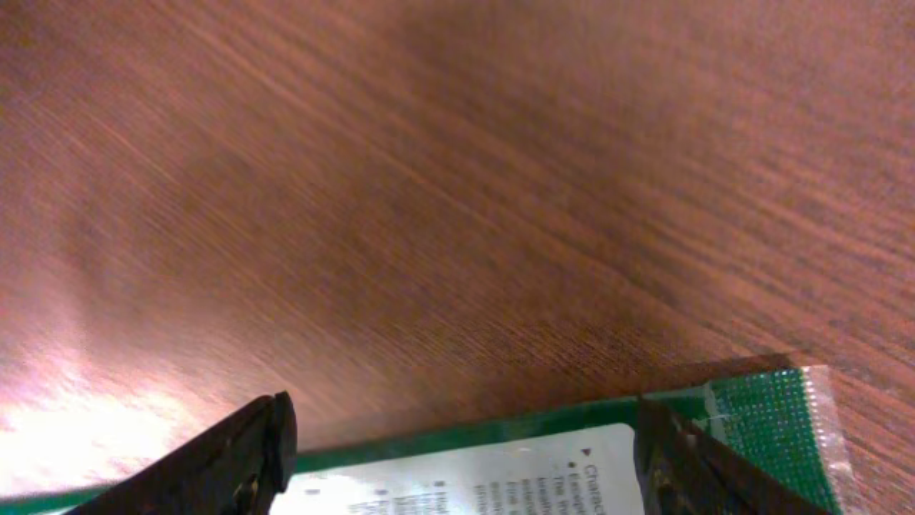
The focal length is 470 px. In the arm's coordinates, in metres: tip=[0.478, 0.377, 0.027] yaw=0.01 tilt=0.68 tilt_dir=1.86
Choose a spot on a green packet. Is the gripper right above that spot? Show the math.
Green packet: at (541, 464)
Spot straight below the gripper: (477, 412)
Error right in the image ≈ 0.016 m
Error up in the image ≈ -0.012 m
Image right, in the arm's axes = (cos(yaw), sin(yaw)) = (cos(0.01), sin(0.01)) = (1.000, 0.010)
Image up, in the arm's axes = (-sin(yaw), cos(yaw)) = (-0.010, 1.000)
Move = error right × image right + error up × image up = 0.016 × (1.000, 0.010) + (-0.012) × (-0.010, 1.000) = (0.016, -0.012) m
New position = tip + move = (0.478, 0.377) + (0.016, -0.012) = (0.494, 0.365) m
Length of the move = √(0.016² + (-0.012)²) = 0.02000 m
Lined up (within 0.02 m)? 0.02000 ≥ 0.02, so no
